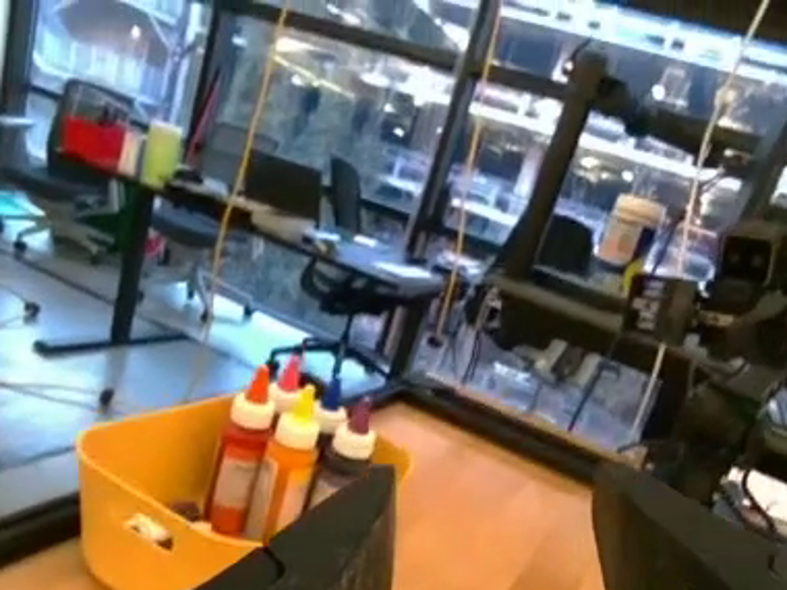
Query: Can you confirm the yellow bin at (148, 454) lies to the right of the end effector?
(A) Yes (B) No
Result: B
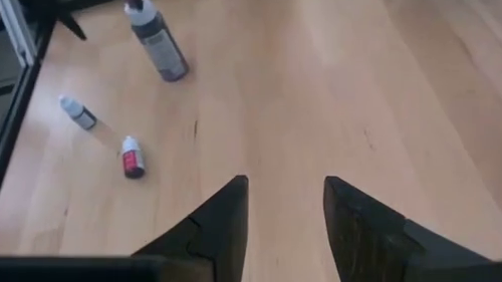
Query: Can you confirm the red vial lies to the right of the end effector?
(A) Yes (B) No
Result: B
